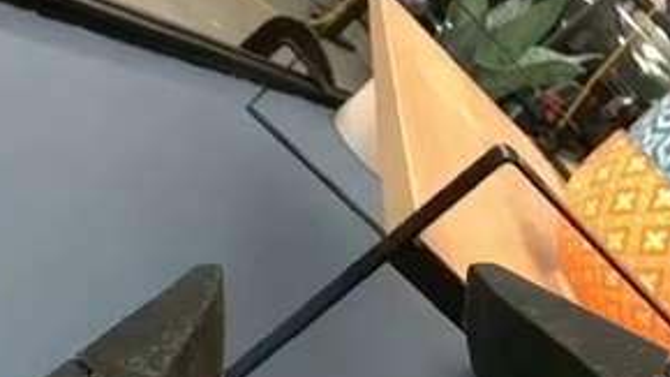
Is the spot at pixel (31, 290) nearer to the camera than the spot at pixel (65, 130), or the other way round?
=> The spot at pixel (31, 290).
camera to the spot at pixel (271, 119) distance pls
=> Roughly 0.60 metres.
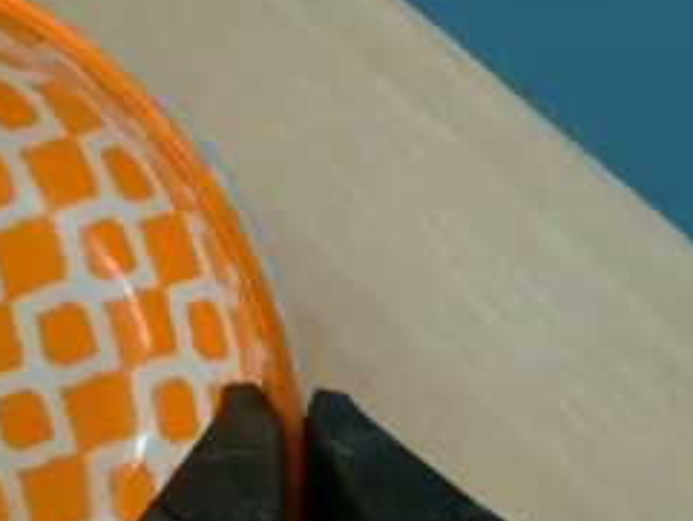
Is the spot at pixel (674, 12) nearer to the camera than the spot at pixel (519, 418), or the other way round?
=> The spot at pixel (519, 418).
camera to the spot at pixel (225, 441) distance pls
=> Roughly 0.09 metres.
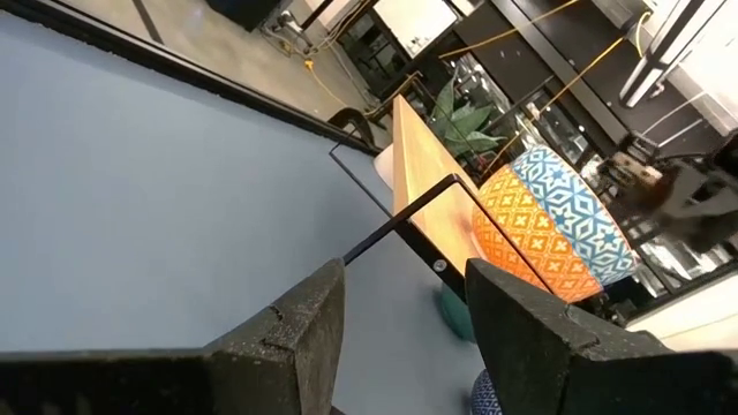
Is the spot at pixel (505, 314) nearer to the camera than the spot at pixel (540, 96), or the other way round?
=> The spot at pixel (505, 314).
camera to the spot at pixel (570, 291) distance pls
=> Roughly 0.24 metres.
